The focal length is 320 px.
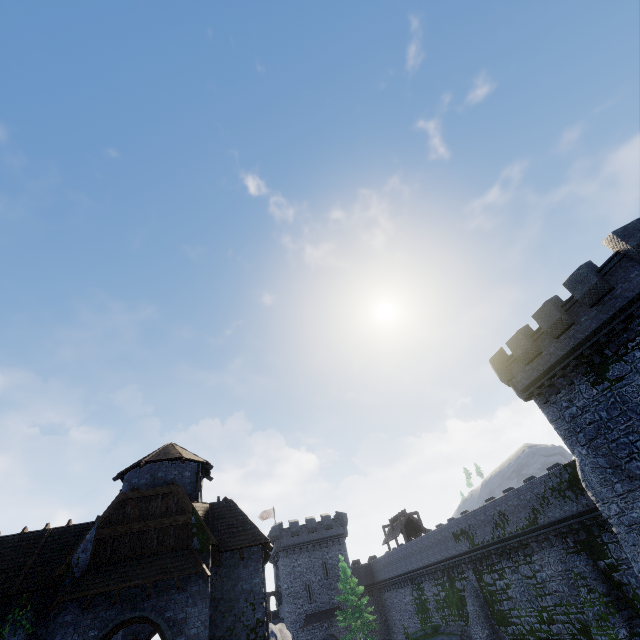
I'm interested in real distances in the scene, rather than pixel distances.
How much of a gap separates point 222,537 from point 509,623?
24.7 meters

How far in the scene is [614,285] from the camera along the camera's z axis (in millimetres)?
15586

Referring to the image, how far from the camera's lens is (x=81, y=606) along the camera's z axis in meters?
14.1

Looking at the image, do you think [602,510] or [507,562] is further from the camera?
[507,562]

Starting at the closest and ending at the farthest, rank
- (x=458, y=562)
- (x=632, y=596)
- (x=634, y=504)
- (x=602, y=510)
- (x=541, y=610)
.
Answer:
(x=634, y=504)
(x=602, y=510)
(x=632, y=596)
(x=541, y=610)
(x=458, y=562)

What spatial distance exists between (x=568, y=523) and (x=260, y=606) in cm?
1983

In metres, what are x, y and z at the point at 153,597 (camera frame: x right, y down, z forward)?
(-7.69, 12.81, 14.77)

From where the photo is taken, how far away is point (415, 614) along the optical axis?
1505 inches

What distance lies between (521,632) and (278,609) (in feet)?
119

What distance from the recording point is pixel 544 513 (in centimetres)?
2227

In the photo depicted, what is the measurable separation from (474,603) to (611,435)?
22871mm

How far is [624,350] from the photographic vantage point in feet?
51.2

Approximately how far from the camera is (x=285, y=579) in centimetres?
4391

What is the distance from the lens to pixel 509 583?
25625mm

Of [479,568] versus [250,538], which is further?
[479,568]

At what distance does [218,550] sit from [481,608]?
2539 cm

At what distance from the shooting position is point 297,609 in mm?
42031

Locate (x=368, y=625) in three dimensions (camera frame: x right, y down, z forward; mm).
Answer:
(5456, 34369, 36000)

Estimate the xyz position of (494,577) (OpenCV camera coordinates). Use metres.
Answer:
(14.74, 21.75, 27.03)

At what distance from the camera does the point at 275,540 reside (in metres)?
46.5

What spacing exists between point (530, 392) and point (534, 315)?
4897 millimetres

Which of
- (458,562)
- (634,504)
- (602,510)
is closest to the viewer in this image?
(634,504)

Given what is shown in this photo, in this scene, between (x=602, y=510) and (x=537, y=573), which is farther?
(x=537, y=573)
